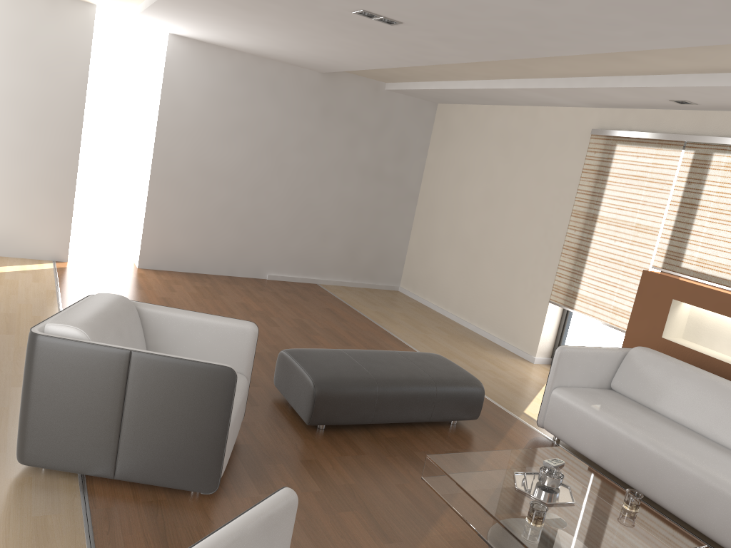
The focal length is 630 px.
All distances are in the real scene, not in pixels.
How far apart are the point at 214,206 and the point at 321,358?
12.0ft

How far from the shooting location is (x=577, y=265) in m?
5.88

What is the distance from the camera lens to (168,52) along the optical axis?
259 inches

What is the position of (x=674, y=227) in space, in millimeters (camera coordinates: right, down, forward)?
(2465, -367, 5043)

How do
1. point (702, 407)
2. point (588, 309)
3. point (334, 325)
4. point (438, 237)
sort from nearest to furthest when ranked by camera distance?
point (702, 407) < point (588, 309) < point (334, 325) < point (438, 237)

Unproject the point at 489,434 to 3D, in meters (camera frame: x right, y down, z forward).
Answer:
(0.84, 1.09, 4.29)

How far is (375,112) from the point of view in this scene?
7.80 m

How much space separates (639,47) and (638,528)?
246 centimetres

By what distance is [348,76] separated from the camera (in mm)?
7523

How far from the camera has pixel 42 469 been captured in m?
2.87

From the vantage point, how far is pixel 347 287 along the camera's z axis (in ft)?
26.6

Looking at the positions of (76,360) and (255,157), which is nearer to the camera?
(76,360)

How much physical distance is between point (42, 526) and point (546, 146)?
5.49 m

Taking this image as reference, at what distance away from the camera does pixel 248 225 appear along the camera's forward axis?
742 centimetres

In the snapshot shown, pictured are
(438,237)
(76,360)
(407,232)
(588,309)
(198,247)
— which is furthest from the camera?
(407,232)

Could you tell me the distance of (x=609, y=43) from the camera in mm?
3477

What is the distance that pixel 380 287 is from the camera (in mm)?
8434

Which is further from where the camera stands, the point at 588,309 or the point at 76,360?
the point at 588,309

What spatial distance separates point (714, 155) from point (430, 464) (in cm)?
344

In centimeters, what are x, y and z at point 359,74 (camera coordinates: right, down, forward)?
(-7, -236, 748)

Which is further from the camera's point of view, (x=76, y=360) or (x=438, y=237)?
(x=438, y=237)

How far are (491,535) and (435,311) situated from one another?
5156 mm

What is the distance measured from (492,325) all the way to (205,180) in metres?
3.54
